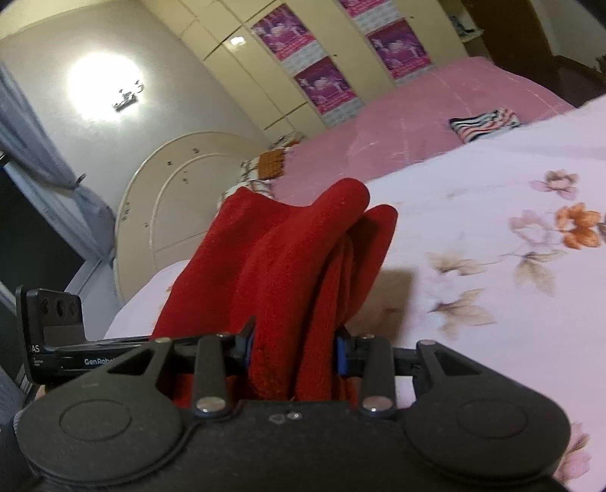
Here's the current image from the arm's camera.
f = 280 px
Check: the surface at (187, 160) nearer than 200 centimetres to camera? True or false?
True
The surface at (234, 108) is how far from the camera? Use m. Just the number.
2.293
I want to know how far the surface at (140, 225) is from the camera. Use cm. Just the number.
136.8
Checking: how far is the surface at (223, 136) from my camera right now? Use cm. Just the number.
203.0
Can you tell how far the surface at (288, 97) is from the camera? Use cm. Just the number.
224.1
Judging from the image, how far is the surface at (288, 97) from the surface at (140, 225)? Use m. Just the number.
1.721
